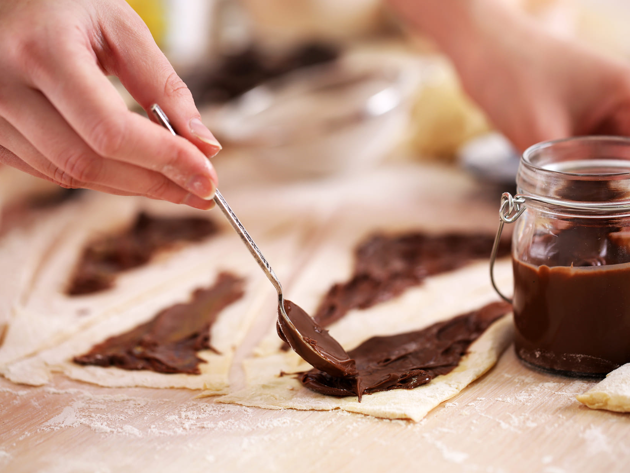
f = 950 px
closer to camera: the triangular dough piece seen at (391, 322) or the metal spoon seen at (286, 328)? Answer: the metal spoon
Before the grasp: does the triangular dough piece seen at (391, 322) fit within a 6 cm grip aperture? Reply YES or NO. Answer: NO
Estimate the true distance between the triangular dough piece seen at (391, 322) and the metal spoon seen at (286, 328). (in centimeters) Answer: 8.4 cm
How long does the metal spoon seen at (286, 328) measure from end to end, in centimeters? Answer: 13.3 cm
